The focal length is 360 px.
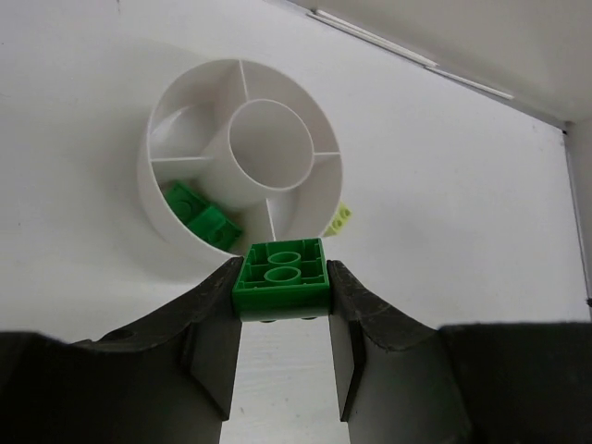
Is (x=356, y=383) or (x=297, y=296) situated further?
(x=297, y=296)

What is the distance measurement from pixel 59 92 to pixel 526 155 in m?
0.689

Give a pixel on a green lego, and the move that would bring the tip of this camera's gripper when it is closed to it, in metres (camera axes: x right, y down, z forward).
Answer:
(281,277), offset (-0.001, 0.003, -0.014)

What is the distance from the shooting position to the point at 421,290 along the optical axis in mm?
449

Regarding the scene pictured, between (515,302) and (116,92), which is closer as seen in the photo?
(116,92)

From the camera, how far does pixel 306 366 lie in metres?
0.353

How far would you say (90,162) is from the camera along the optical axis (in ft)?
0.936

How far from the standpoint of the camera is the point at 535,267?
590mm

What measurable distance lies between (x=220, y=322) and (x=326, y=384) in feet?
0.972

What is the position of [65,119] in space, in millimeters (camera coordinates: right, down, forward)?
(-183, -84, 281)

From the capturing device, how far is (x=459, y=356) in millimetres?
34

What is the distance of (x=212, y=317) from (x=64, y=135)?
0.265 metres

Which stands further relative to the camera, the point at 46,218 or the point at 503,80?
the point at 503,80

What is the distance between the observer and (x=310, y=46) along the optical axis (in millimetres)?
421

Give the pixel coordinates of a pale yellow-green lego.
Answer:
[339,221]

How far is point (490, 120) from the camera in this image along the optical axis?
592 mm

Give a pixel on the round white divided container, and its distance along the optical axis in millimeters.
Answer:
[185,92], 274 millimeters

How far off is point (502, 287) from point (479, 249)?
0.238 ft

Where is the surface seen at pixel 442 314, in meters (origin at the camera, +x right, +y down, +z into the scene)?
(0.184, 0.112, 0.461)

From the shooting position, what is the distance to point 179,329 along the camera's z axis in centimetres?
7.7
